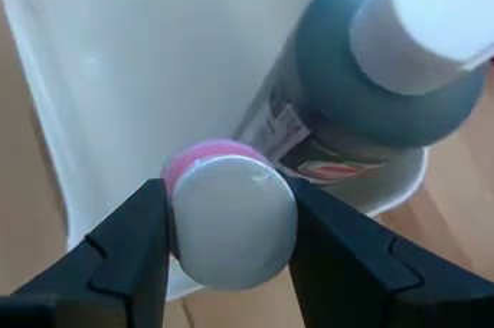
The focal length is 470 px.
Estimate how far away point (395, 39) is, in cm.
9.7
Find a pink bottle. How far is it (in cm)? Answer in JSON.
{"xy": [229, 213], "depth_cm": 9.3}
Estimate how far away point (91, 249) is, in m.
0.071
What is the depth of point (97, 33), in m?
0.266
